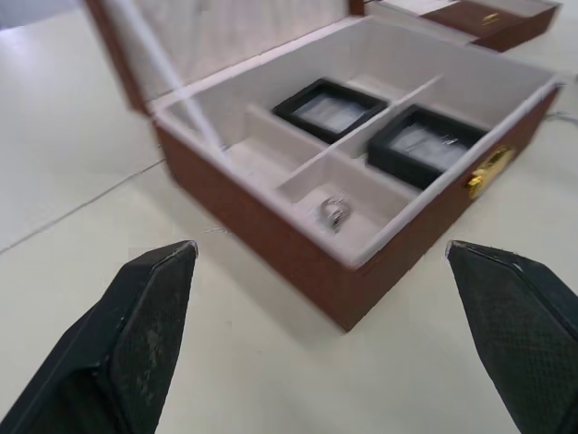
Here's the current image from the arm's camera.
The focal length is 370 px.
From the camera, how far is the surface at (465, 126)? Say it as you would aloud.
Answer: Twenty-seven centimetres
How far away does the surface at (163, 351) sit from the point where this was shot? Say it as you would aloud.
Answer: Seven centimetres
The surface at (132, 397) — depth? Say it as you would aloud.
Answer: Six centimetres
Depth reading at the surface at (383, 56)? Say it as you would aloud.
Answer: Thirty-four centimetres
